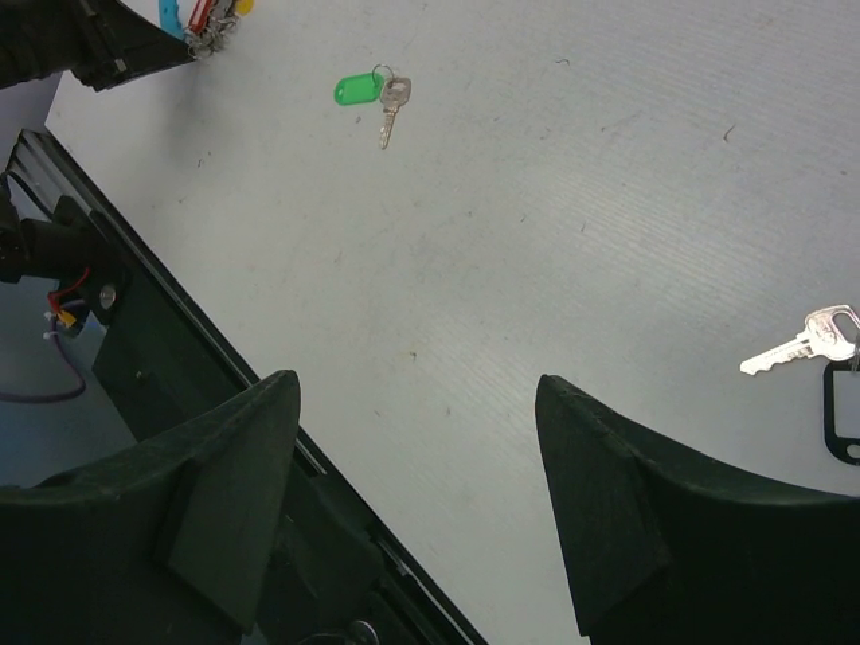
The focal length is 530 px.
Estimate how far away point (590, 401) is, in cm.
11.9
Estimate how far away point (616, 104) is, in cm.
30.4
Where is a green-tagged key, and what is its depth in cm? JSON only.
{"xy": [363, 88], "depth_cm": 40.7}
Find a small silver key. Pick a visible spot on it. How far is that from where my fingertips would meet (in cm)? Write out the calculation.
Where the fingertips would meet: at (416, 387), depth: about 14.9 cm
Small silver key: at (398, 88), depth: about 39.0 cm
Forward = object depth - fingertip depth = 39.0 - 14.9 = 24.1 cm
Right of the fingertips: about -1.8 cm
Down from the fingertips: about -19.1 cm
Total distance = sqrt(forward^2 + right^2 + down^2) = sqrt(24.1^2 + (-1.8)^2 + (-19.1)^2) = 30.8 cm
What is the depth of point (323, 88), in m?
0.432
